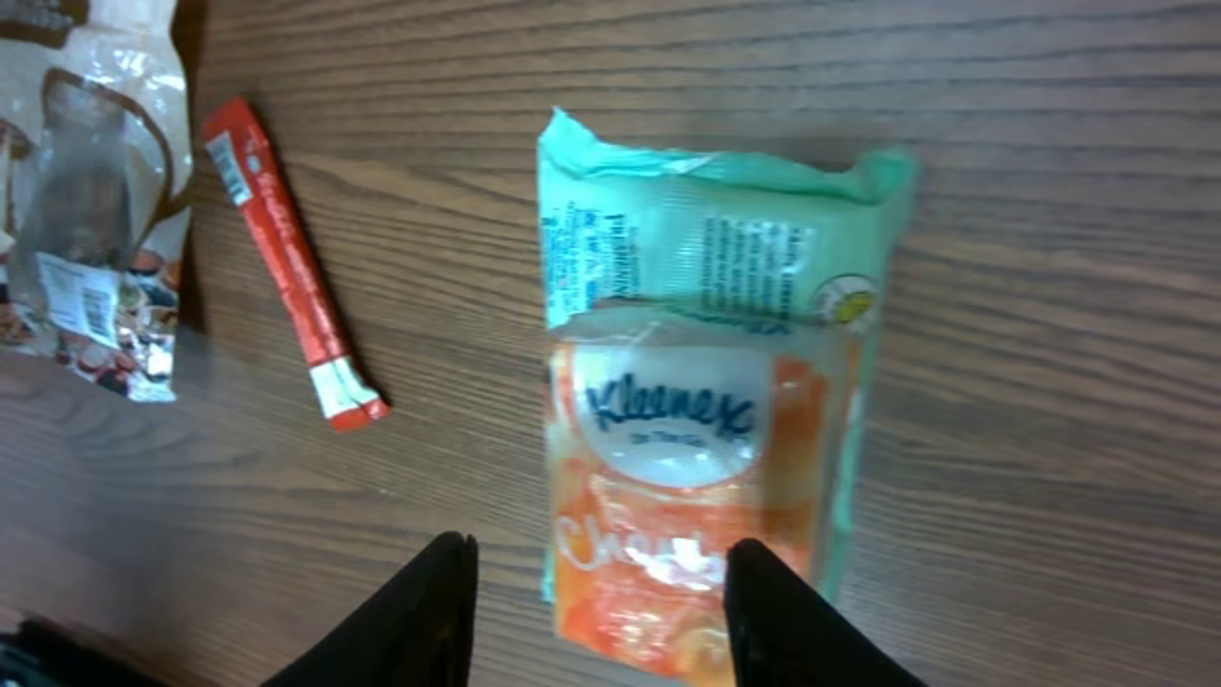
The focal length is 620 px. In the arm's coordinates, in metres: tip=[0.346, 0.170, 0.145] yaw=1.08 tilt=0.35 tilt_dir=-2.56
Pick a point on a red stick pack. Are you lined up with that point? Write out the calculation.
Red stick pack: pixel (239, 145)
Going straight down, the gripper lands at: (636, 508)
Error right in the image ≈ -0.222 m
Error up in the image ≈ 0.072 m
Image right, in the arm's axes = (cos(yaw), sin(yaw)) = (cos(1.08), sin(1.08)) = (0.471, 0.882)
Image up, in the arm's axes = (-sin(yaw), cos(yaw)) = (-0.882, 0.471)
Move = error right · image right + error up · image up = -0.222 · (0.471, 0.882) + 0.072 · (-0.882, 0.471) = (-0.168, -0.162) m
Target = tip + move = (0.346, 0.170) + (-0.168, -0.162) = (0.178, 0.008) m
Length of the move = √((-0.168)² + (-0.162)²) = 0.233 m
Lined up (within 0.02 m)? 0.233 ≥ 0.02, so no
